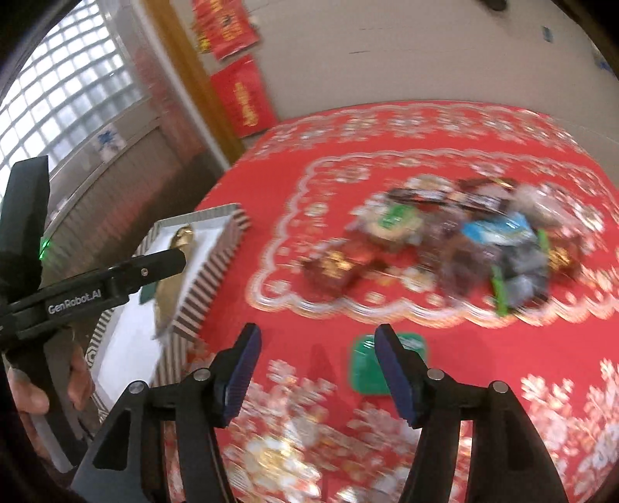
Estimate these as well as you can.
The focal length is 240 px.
**Question:** From the camera, how far is the small green snack pack at (368, 368)?
**Answer:** 5.8 inches

**Question:** Depth to point (322, 95), please.
**Answer:** 21.6 inches

**Question:** The small green snack pack at (368, 368) is how far from point (187, 257)?
**Answer:** 11.2 inches

**Question:** how far apart point (325, 274) and point (322, 95)
**Answer:** 23.7 inches

